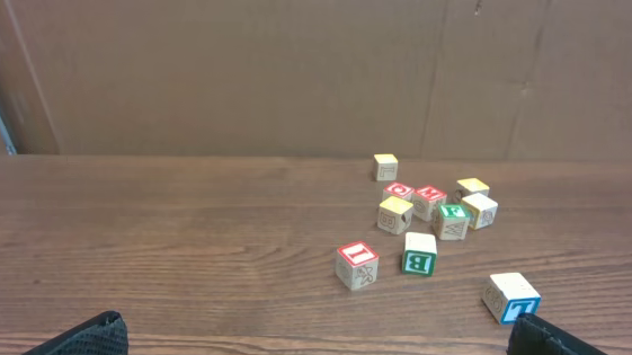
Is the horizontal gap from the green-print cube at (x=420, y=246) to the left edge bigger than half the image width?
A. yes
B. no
A.
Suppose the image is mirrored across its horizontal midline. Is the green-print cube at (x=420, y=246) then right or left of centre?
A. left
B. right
B.
